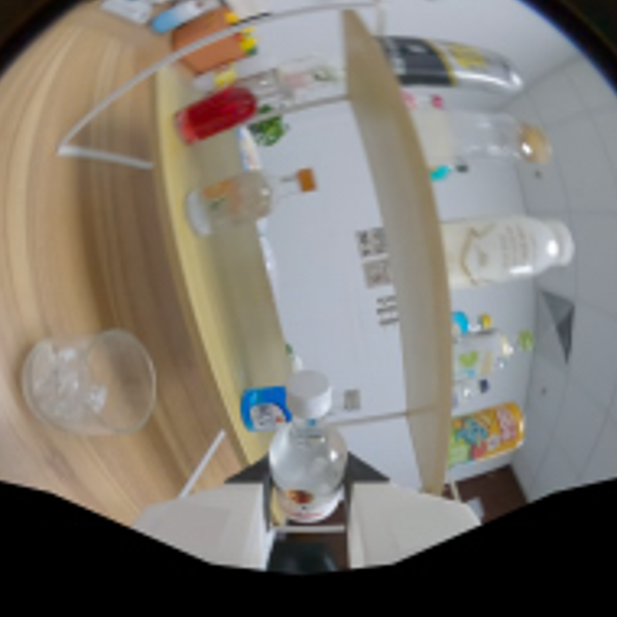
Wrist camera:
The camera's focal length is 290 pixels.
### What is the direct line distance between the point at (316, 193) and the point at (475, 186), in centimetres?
Approximately 120.5 centimetres

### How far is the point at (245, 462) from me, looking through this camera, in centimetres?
Approximately 21.7 centimetres

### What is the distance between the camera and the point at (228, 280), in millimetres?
Approximately 252 millimetres

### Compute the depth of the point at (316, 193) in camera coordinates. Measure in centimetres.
Approximately 188.0 centimetres

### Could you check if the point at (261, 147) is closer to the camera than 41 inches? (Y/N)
N

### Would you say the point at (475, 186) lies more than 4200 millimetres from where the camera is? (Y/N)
N

